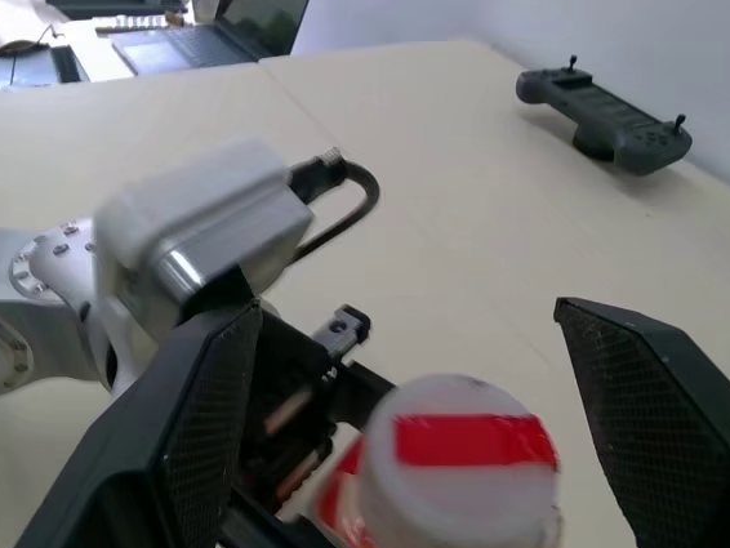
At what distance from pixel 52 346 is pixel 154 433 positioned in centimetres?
17.3

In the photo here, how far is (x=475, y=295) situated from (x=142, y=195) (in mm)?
325

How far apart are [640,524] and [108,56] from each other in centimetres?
119.0

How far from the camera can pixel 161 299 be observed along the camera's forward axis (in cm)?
11.3

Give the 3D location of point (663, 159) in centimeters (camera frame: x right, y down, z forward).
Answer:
(30.2, -11.6, 51.4)

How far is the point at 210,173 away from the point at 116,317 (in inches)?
2.41

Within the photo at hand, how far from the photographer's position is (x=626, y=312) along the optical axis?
0.088m

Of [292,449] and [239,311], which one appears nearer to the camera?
[239,311]

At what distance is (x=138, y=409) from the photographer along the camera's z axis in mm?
64

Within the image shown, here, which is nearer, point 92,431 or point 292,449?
point 92,431

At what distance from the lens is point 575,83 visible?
2.025 ft

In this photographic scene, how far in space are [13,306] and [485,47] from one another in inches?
32.16

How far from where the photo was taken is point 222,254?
0.368 ft

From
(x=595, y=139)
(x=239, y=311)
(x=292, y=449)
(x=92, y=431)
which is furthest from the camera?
(x=595, y=139)

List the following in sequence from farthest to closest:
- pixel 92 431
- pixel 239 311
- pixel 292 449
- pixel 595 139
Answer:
pixel 595 139, pixel 292 449, pixel 239 311, pixel 92 431

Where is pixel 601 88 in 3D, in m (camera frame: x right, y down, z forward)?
(0.290, -0.227, 0.619)

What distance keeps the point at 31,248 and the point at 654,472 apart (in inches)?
8.69

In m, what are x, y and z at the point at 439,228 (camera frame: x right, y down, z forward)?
(0.068, -0.041, 0.464)

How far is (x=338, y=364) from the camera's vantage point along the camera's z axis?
0.591 feet

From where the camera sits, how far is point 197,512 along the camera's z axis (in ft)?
0.220

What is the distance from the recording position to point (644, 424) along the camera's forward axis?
0.074 metres

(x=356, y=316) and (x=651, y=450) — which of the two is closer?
(x=651, y=450)

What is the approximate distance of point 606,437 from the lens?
0.084 meters
